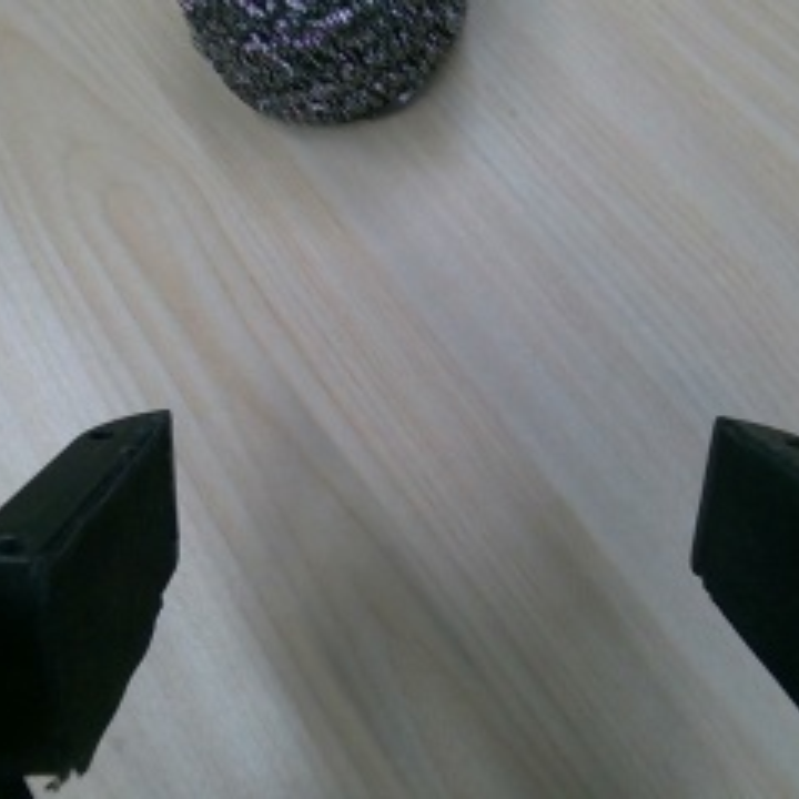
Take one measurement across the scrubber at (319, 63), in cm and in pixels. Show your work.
Actual size: about 4.5 cm
Opposite edges: (211, 63), (441, 63)
Size in pixels = 441 - 211 = 230 px
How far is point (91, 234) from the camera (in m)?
0.150
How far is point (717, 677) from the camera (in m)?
0.124
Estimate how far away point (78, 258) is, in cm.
14.9
